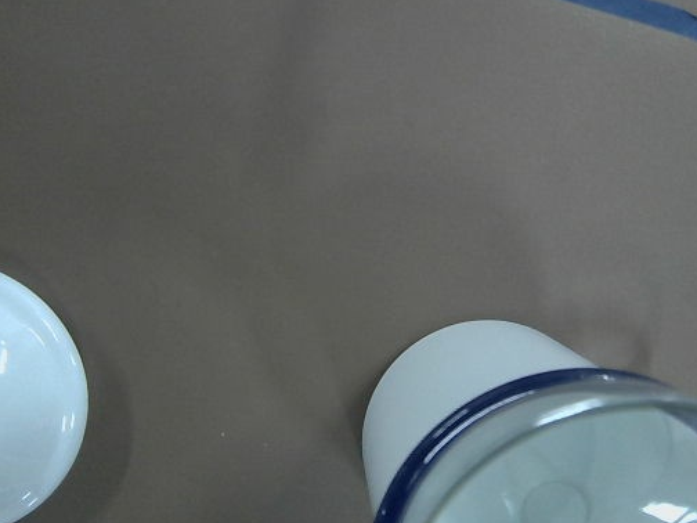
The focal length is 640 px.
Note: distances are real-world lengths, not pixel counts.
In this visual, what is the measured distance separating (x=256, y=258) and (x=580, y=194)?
5.16 inches

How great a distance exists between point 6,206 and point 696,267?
27.5 cm

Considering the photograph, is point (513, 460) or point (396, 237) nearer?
point (513, 460)

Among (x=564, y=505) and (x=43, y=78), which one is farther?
(x=43, y=78)

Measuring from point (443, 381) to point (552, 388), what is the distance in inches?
1.75

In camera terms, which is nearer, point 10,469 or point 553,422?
point 553,422

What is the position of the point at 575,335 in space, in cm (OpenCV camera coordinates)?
(9.3, 3.0, 26.2)

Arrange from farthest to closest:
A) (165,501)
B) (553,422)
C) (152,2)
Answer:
(165,501)
(152,2)
(553,422)

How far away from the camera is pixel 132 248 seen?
0.252 metres

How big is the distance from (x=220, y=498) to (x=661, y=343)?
19.1 centimetres

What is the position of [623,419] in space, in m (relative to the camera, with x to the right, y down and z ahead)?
(0.076, 0.044, 0.180)

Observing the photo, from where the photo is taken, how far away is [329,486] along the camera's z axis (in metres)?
0.266

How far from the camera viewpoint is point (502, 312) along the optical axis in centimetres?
26.0

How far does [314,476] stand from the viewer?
0.265 m

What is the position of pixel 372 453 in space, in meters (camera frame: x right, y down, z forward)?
(0.008, 0.067, 0.227)

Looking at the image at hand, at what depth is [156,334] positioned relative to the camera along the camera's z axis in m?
0.256

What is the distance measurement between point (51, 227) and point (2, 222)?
1.9 cm

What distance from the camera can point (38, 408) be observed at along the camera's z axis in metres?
0.244

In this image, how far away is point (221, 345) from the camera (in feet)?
0.845

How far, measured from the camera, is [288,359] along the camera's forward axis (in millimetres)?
259

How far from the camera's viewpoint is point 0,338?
0.241 m

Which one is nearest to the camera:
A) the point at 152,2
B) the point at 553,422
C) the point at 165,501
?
the point at 553,422

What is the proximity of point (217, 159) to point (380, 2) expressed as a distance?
0.286 feet
